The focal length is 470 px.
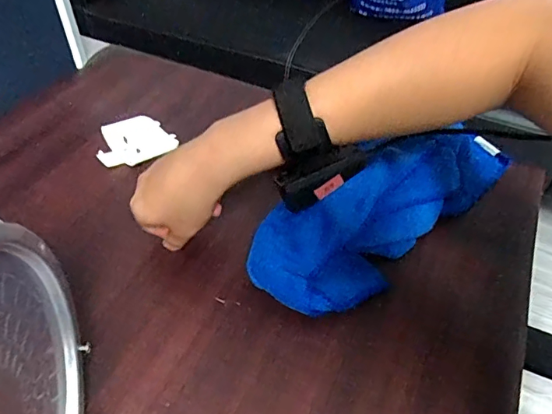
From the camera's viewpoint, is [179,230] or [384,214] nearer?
[179,230]

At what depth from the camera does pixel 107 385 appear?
34.0cm

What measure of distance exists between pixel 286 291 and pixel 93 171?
263 millimetres

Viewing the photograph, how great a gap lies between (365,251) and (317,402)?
138mm

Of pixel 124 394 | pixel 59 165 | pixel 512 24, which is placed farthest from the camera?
pixel 59 165

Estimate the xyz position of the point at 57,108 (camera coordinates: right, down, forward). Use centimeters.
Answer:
(-27.1, -12.2, 57.9)

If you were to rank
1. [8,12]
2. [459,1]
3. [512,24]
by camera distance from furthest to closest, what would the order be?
[459,1] > [8,12] > [512,24]

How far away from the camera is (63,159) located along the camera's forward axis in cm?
50.5

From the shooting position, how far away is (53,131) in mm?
559

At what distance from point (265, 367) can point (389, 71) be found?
0.228m

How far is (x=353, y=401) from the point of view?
1.105ft

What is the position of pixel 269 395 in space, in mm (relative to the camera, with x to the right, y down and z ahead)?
(-4, 135, 334)

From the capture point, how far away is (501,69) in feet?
0.980

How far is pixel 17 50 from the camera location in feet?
1.901

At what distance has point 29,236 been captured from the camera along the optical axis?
249 mm

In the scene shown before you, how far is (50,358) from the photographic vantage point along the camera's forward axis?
275mm

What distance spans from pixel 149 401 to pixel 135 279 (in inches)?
4.25

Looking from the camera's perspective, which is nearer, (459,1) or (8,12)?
(8,12)

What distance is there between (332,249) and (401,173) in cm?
9.8

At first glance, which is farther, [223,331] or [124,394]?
[223,331]

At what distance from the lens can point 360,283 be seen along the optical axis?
1.295ft

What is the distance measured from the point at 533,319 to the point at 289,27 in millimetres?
1339

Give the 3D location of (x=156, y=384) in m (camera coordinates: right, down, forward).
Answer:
(-0.086, 0.129, 0.339)
